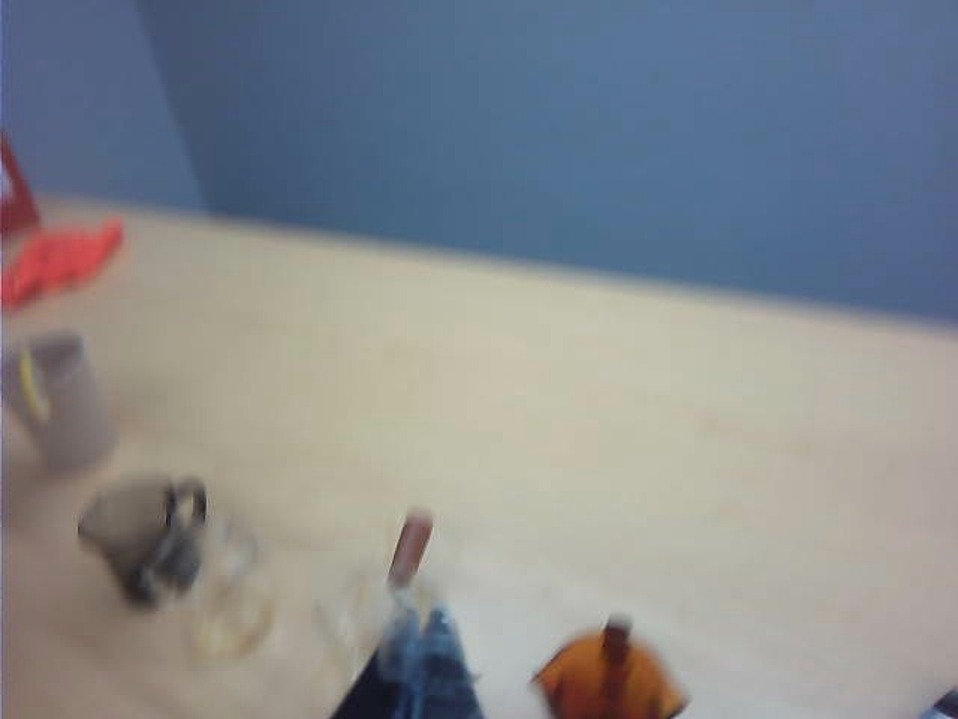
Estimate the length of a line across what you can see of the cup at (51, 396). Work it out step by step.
Actual size ≈ 11.0 cm
Edges: (32, 340), (76, 468)
Size in pixels = √((76 - 32)² + (468 - 340)²) = 135 px
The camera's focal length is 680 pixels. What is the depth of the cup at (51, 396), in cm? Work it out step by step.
Distance from the camera = focal length · actual size / size in pixels = 680 · 11.0 / 135 = 55.4 cm
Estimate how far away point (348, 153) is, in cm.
216.3
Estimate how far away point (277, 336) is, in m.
0.707
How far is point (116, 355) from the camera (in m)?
0.703
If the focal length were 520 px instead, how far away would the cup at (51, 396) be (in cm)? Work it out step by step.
Distance from the camera = focal length · actual size / size in pixels = 520 · 11.0 / 135 = 42.4 cm
